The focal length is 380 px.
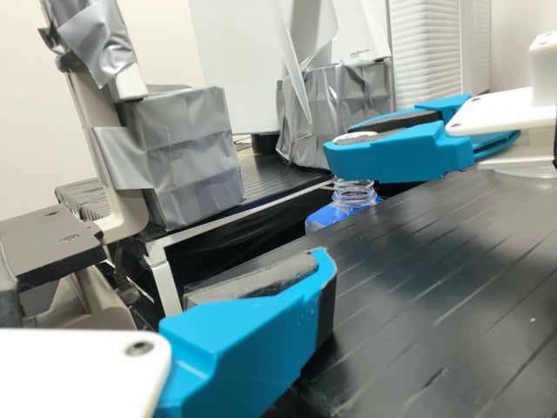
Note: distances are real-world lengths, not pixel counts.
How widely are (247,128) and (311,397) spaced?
0.560m

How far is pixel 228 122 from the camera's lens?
347 millimetres

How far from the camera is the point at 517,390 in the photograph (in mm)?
120

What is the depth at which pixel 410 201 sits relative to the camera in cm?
30.6

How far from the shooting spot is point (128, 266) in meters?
0.372

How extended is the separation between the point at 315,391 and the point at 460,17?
1.798 feet

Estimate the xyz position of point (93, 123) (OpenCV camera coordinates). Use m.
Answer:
(-0.147, -0.069, 0.305)

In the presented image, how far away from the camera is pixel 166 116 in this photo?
0.311 metres

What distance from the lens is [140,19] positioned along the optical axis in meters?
0.940

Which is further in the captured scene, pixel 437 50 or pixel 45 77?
pixel 45 77

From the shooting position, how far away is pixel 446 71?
1.629ft

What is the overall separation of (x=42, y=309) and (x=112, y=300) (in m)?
0.056

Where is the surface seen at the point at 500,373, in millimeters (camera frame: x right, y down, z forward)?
(74, 55, 128)

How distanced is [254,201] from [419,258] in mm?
199

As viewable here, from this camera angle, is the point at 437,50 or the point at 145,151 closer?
the point at 145,151

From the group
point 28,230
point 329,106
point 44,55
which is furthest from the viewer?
point 44,55

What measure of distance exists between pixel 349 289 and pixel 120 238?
0.698ft

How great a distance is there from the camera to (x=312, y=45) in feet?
1.591

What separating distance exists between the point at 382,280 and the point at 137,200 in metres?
0.215

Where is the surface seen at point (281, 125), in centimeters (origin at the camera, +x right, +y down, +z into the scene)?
(0.4, -11.5, 52.1)

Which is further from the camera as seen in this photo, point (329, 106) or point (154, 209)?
point (329, 106)

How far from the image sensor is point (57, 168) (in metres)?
0.889

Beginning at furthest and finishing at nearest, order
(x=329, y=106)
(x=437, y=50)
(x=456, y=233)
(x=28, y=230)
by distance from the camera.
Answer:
(x=437, y=50)
(x=329, y=106)
(x=28, y=230)
(x=456, y=233)
